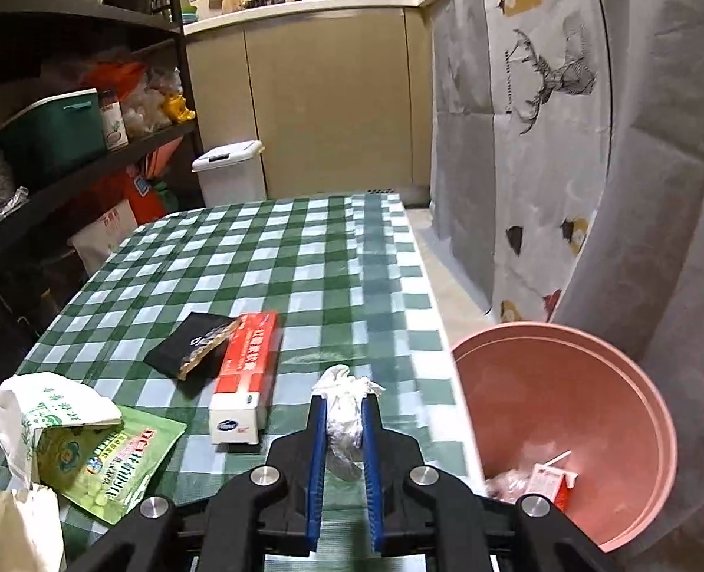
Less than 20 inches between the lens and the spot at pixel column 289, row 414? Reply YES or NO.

YES

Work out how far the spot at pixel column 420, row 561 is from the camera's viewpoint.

5.7 inches

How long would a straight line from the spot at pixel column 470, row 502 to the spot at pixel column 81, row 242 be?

30.6 inches

